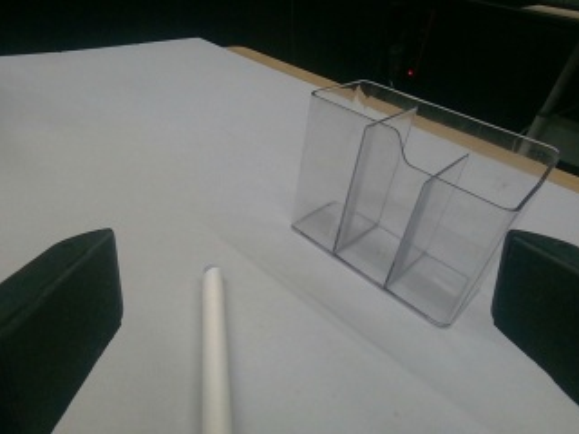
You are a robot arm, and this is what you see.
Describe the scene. A clear plastic holder with three compartments stands empty on a white surface, with a white stick lying nearby. Two dark gripper fingers reach in from the left and right edges. The background is dark, with a small red light.
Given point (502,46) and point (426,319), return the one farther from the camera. Point (502,46)
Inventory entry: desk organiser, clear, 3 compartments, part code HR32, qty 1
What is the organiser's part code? The part code is HR32.
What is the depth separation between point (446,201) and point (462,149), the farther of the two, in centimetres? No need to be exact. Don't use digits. Five centimetres
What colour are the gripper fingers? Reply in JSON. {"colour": "black"}
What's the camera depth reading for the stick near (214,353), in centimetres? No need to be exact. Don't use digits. Nineteen centimetres
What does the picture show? It shows a white stick and an empty clear holder on a white surface, seen between two dark gripper fingers.
